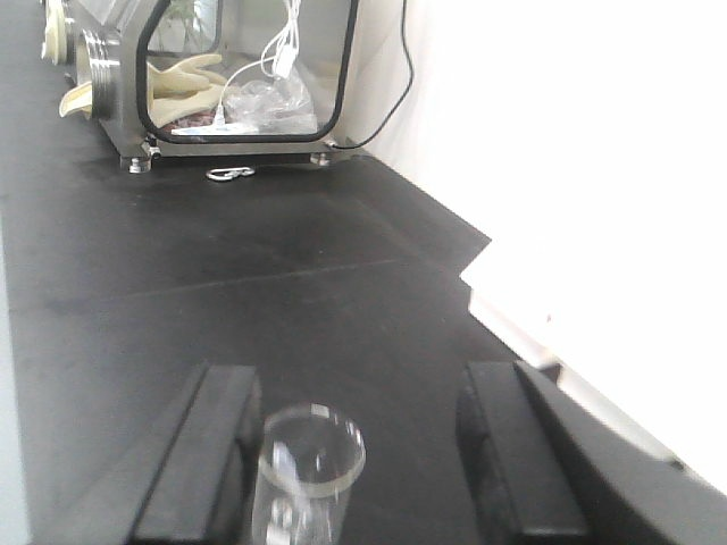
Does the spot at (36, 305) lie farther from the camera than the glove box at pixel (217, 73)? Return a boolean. False
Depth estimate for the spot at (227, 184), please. 101.0 cm
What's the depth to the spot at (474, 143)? 99.8 cm
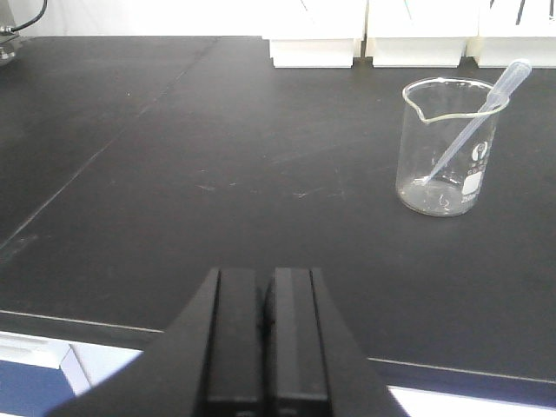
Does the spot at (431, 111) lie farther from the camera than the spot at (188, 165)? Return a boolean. False
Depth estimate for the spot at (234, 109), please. 57.7 cm
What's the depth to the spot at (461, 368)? 24.3 cm
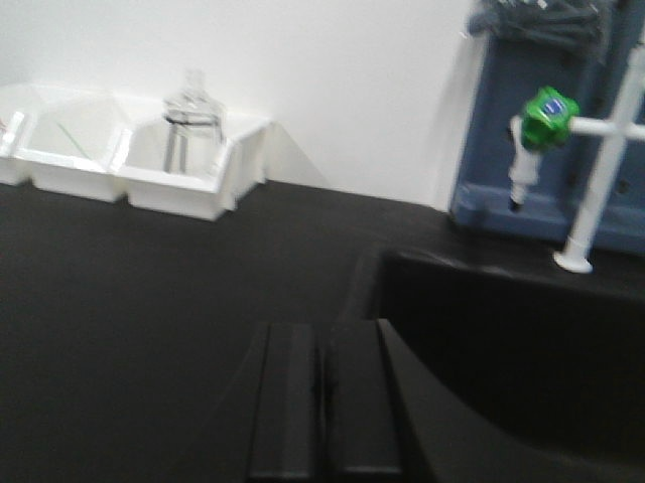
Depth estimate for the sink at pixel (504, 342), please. 63.7 cm
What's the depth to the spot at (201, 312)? 51.2 cm
